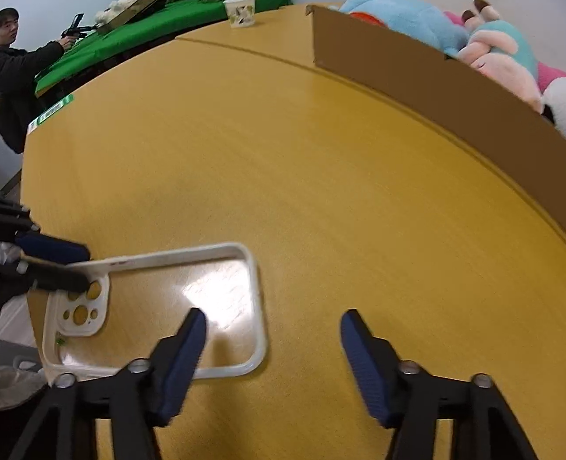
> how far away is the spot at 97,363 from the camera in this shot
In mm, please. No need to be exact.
Approx. 113 millimeters.
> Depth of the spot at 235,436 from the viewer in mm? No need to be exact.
Approx. 96 millimeters.
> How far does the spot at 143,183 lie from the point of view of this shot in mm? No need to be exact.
Approx. 187 millimeters.
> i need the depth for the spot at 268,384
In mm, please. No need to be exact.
Approx. 111 millimeters.
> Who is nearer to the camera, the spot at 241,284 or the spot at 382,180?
The spot at 241,284.
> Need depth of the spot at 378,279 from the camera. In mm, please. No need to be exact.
Approx. 138 millimeters.
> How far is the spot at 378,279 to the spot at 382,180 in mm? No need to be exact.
Approx. 76 millimeters.
